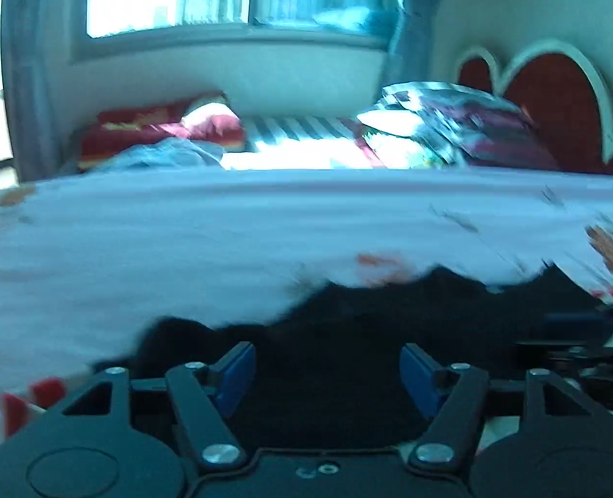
**Question:** Guess how far the red headboard at x=557, y=95 is from the lens. I need it in meters. Answer in JSON.
**Answer:** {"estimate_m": 1.170}

**Question:** How far is the black garment at x=338, y=347 from where the picture was taken? I need it in meters. Answer in JSON.
**Answer:** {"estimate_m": 0.223}

**Question:** Estimate depth: the bed at x=240, y=226. I need it in meters. Answer in JSON.
**Answer:** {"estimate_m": 0.339}

**Question:** Which one is farther, camera-wise: the surface at x=69, y=377 or the surface at x=538, y=207? Answer in JSON.
**Answer:** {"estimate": "surface at x=538, y=207"}

**Question:** Given the surface at x=404, y=132 and the surface at x=388, y=381, return the one farther from the camera. Answer in JSON.
**Answer:** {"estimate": "surface at x=404, y=132"}

**Question:** What's the range from the camera to the surface at x=486, y=127? I need it in meters. Answer in JSON.
**Answer:** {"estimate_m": 0.971}

**Question:** Can you estimate how far the red headboard at x=557, y=95 is from the surface at x=69, y=377? I need it in meters. Answer in JSON.
**Answer:** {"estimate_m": 1.726}

**Question:** How much farther from the viewer is the surface at x=463, y=93 than the surface at x=445, y=265? I need it in meters. Answer in JSON.
**Answer:** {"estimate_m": 0.798}

